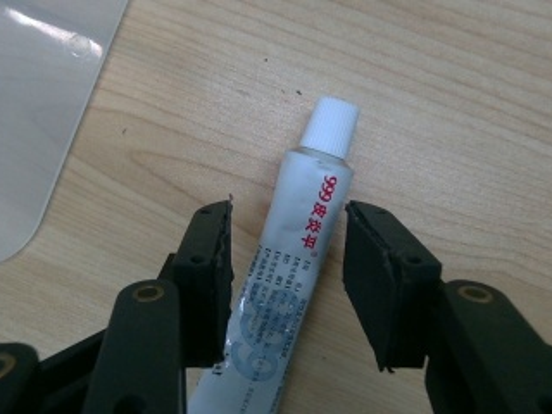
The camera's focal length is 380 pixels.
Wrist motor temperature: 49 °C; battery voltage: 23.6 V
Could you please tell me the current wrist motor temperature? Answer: 49 °C
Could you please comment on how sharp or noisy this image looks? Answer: The image is a little soft and grainy, but the main objects are still easy to make out.
Given 60mm, is the white tube near column 299, row 259 nearer the camera than that? Answer: No
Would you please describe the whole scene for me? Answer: A white tube with a white ribbed cap and red and dark printing lies on a light wood-grain surface. Two black gripper fingers are positioned on either side of it. Part of a clear or translucent item with a rounded corner is visible at the upper left.
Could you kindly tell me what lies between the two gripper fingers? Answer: A white capped tube
Estimate depth: the surface at column 245, row 309. Answer: About 113mm
